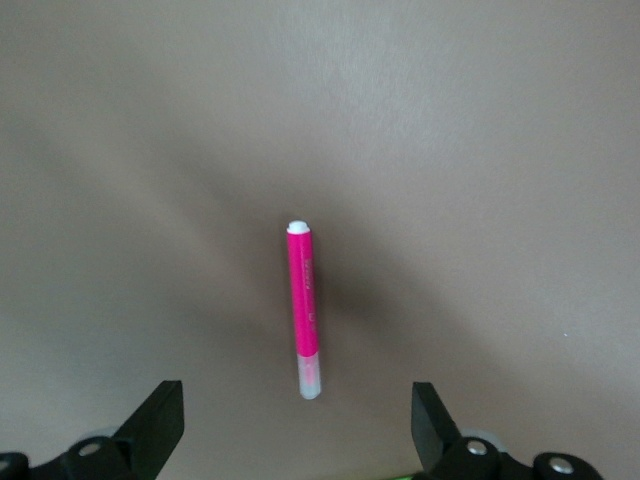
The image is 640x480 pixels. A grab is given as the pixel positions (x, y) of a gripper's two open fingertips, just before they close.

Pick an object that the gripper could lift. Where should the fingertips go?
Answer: [[281, 315], [331, 314]]

